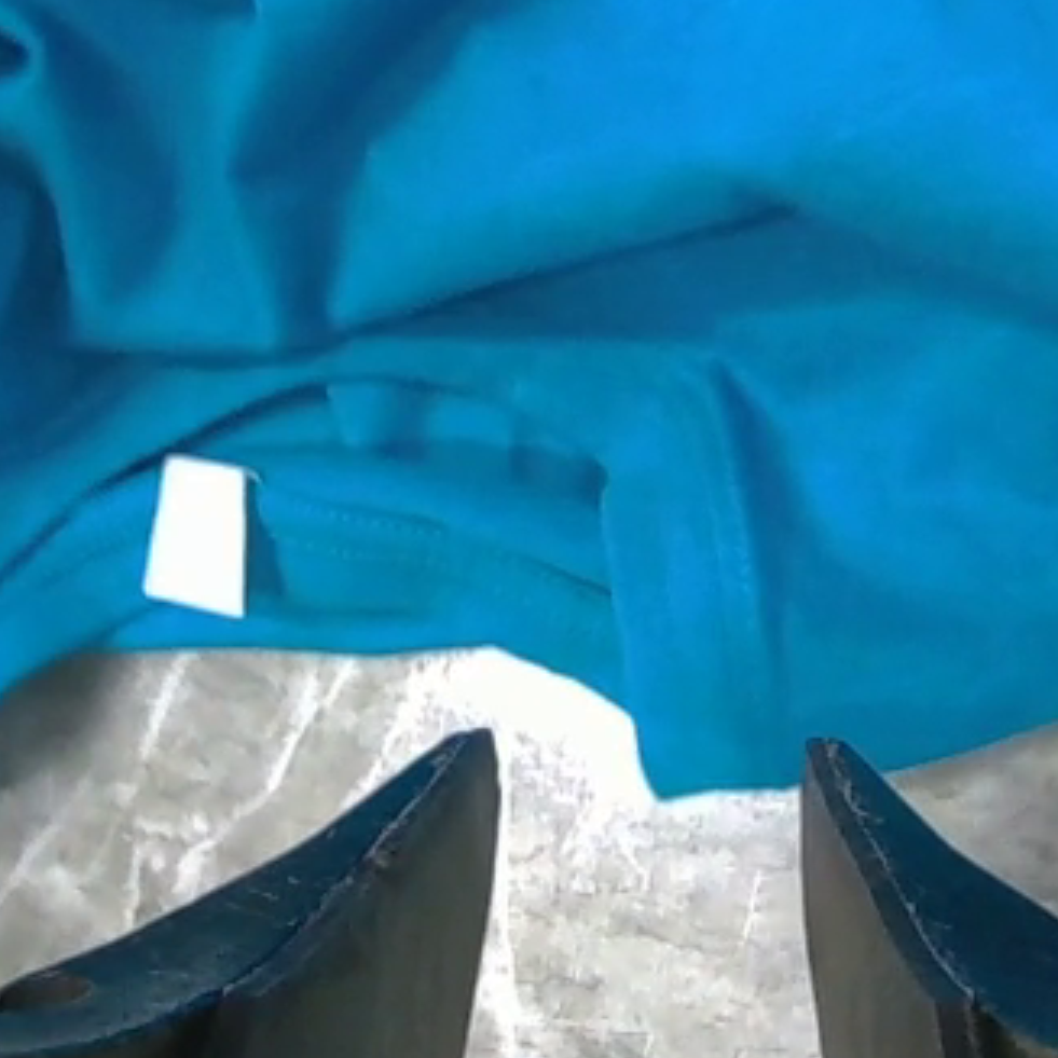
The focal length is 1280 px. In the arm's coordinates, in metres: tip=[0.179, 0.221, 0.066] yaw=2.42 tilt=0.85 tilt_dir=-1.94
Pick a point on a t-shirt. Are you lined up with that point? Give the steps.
T-shirt: at (904, 299)
Where the gripper would land if it went straight down: (736, 728)
Error right in the picture: about 0.022 m
Error up in the picture: about 0.058 m
Picture right, in the arm's axes = (cos(yaw), sin(yaw)) = (cos(2.42), sin(2.42)) = (-0.751, 0.661)
Picture up, in the arm's axes = (-sin(yaw), cos(yaw)) = (-0.661, -0.751)
Move = error right * picture right + error up * picture up = 0.022 * (-0.751, 0.661) + 0.058 * (-0.661, -0.751) = (-0.055, -0.029) m
Target = tip + move = (0.179, 0.221) + (-0.055, -0.029) = (0.124, 0.192) m
Distance to move = sqrt((-0.055)^2 + (-0.029)^2) = 0.062 m
Lined up (within 0.02 m)? 0.062 >= 0.02, so no
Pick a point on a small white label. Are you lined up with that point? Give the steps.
Small white label: at (198, 525)
Where the gripper would land if it went straight down: (736, 728)
Error right in the picture: about -0.098 m
Error up in the picture: about 0.028 m
Picture right, in the arm's axes = (cos(yaw), sin(yaw)) = (cos(2.42), sin(2.42)) = (-0.751, 0.661)
Picture up, in the arm's axes = (-sin(yaw), cos(yaw)) = (-0.661, -0.751)
Move = error right * picture right + error up * picture up = -0.098 * (-0.751, 0.661) + 0.028 * (-0.661, -0.751) = (0.055, -0.086) m
Target = tip + move = (0.179, 0.221) + (0.055, -0.086) = (0.234, 0.135) m
Distance to move = sqrt(0.055^2 + (-0.086)^2) = 0.102 m
Lined up (within 0.02 m)? 0.102 >= 0.02, so no
